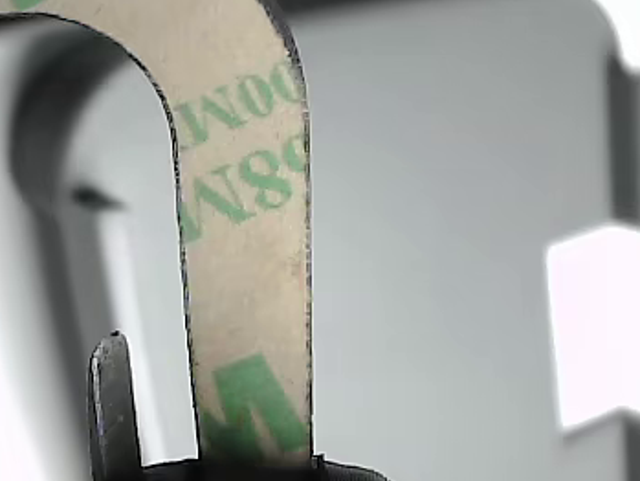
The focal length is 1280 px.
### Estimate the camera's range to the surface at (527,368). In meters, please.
About 0.407 m.

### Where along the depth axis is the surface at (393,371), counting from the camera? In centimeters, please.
The camera is 37.5 cm from the surface at (393,371).

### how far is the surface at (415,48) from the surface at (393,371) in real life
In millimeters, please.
Approximately 95 mm.

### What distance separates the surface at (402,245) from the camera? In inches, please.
Its depth is about 14.5 in.

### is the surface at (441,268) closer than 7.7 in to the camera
no

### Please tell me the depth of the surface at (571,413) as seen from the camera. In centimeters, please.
Looks like 43.5 cm.

